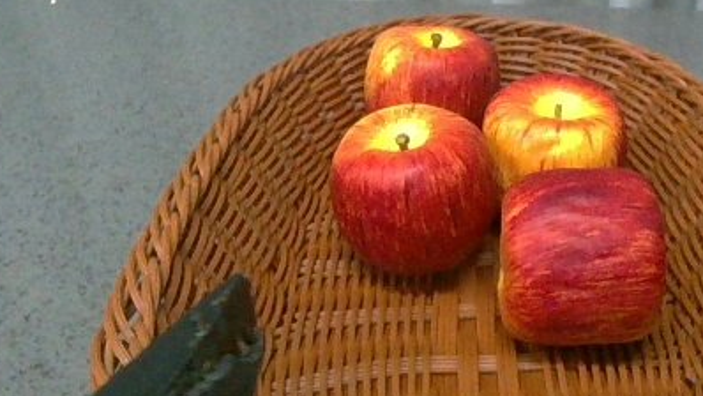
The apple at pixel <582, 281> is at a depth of 25 centimetres.
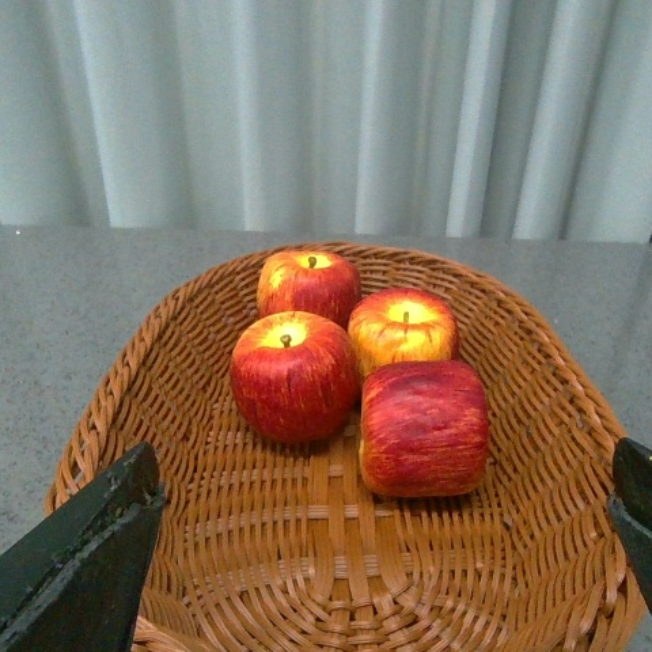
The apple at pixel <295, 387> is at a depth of 27 centimetres.
